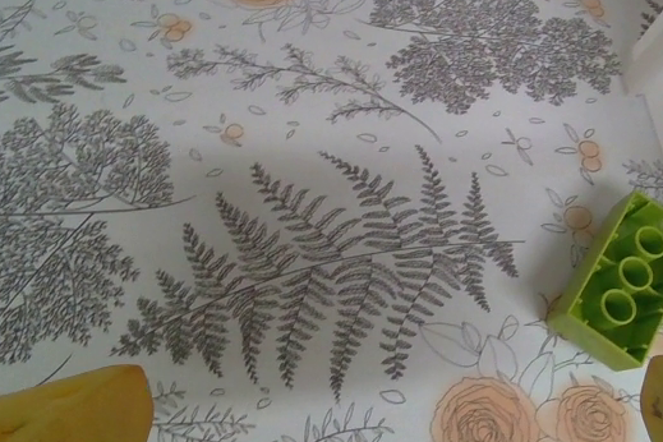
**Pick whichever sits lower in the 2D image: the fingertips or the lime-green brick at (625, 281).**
The fingertips are lower in the 2D image.

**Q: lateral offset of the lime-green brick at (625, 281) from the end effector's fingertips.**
Around 8.7 cm right.

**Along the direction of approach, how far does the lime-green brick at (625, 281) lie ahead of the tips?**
Around 8.4 cm forward.

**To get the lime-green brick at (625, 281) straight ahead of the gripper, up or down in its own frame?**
You'd move down.

